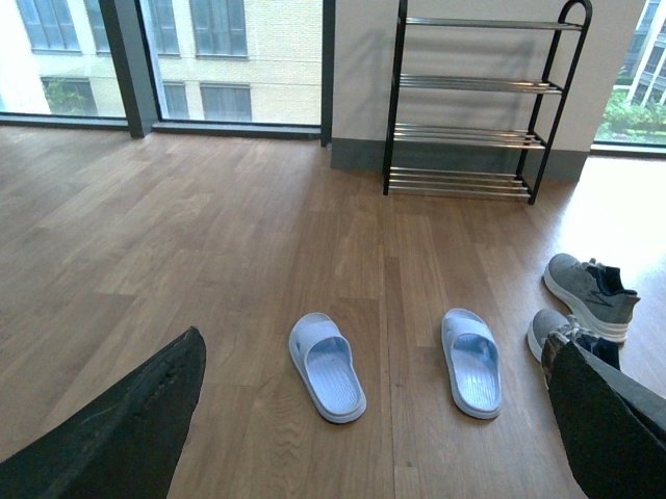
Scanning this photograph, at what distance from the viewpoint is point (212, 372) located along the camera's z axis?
73.1cm

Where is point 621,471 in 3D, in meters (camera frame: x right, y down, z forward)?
(0.053, 0.039, 0.075)

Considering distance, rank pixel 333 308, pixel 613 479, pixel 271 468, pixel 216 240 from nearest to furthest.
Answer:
pixel 613 479 → pixel 271 468 → pixel 333 308 → pixel 216 240

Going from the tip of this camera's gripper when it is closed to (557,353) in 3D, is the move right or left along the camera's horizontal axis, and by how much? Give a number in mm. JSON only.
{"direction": "right", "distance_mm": 42}

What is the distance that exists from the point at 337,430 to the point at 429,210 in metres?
0.81

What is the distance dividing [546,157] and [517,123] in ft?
0.55

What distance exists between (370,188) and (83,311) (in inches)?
36.06

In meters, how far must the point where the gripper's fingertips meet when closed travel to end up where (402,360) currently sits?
0.69

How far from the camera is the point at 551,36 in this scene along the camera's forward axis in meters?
1.28

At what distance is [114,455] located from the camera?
6.6 centimetres

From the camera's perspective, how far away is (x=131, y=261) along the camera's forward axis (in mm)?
1021

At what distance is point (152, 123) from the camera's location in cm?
197.9

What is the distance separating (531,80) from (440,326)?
0.98m

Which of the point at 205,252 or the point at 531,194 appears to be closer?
the point at 205,252

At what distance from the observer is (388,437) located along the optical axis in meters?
0.63

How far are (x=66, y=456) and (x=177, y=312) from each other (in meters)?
0.85

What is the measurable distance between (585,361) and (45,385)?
0.84m

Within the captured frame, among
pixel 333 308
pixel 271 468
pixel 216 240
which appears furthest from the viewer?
pixel 216 240

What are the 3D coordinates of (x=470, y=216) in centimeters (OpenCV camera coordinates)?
(41.5, -11.7, 124.8)

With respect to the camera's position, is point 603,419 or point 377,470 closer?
point 603,419

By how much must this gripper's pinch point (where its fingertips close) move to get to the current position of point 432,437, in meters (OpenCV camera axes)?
(0.143, 0.256, 0.530)

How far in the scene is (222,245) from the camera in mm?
1090

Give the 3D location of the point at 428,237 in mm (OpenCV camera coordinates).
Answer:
(260, -49, 1133)

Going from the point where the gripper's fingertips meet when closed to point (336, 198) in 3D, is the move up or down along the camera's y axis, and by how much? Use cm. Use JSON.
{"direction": "up", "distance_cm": 20.6}

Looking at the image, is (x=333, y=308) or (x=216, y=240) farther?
(x=216, y=240)

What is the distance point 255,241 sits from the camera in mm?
1107

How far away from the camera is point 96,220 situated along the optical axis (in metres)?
1.20
